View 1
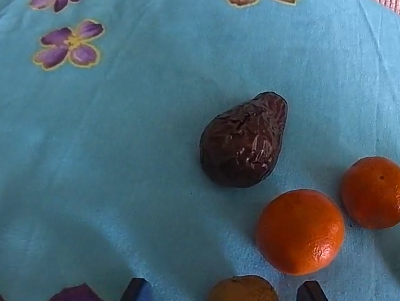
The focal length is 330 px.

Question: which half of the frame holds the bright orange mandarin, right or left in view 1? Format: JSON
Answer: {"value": "right"}

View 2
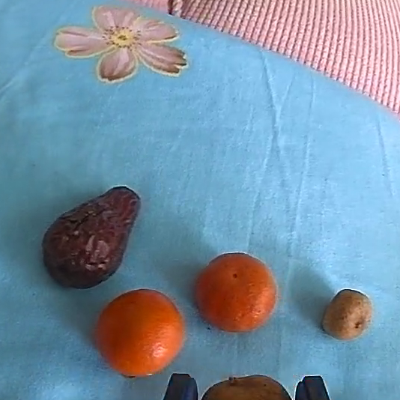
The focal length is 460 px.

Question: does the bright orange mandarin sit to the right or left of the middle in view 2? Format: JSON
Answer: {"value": "left"}

